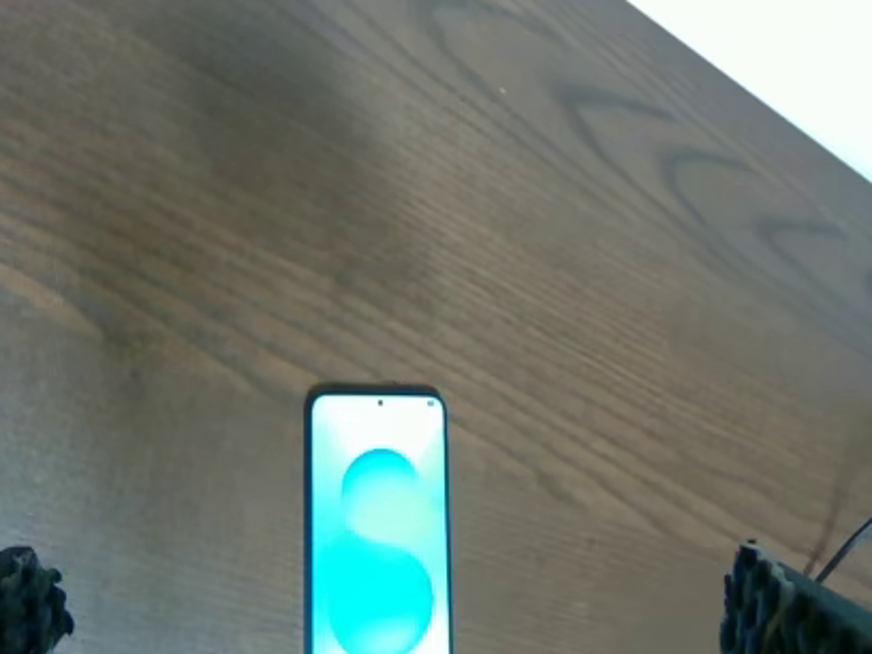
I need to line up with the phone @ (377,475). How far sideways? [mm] It comes to 11 mm to the left.
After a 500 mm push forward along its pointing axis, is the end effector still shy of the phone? No
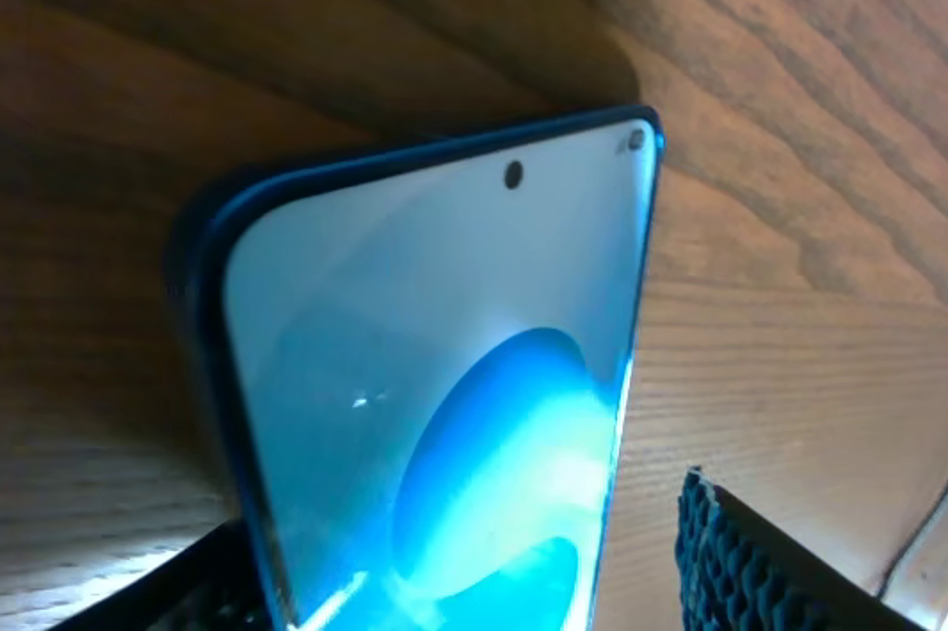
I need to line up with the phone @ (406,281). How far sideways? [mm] It comes to 11 mm to the left.
